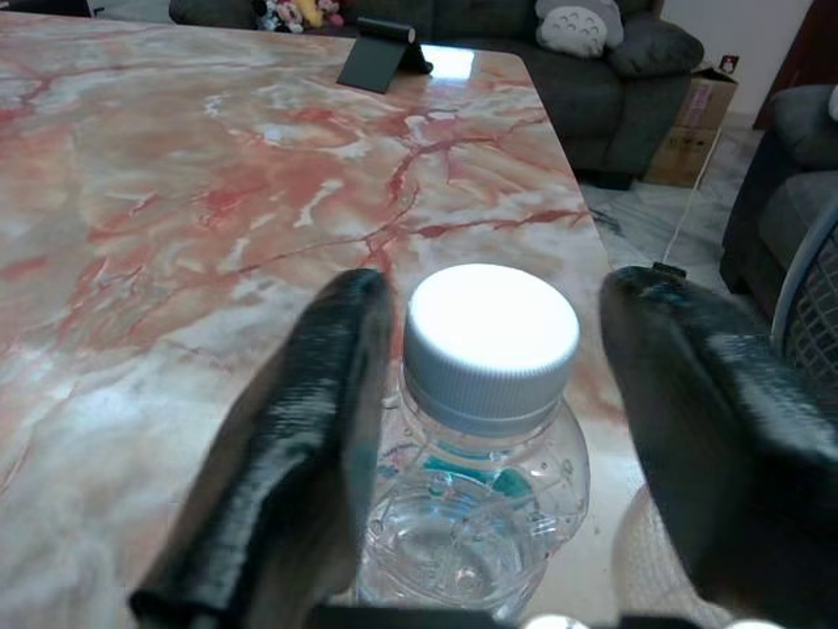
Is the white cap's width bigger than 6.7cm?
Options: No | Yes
No
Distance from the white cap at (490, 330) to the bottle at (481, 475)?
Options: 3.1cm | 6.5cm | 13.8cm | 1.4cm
3.1cm
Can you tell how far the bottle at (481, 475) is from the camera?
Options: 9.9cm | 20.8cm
9.9cm
